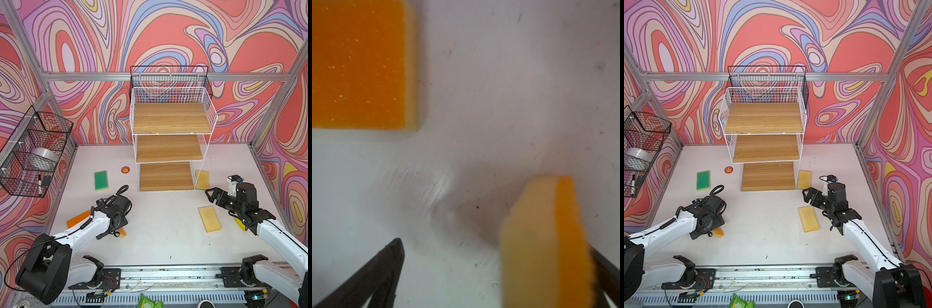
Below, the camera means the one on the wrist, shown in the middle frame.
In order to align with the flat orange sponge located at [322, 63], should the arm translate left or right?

left

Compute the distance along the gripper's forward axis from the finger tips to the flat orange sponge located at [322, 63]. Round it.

~2 in

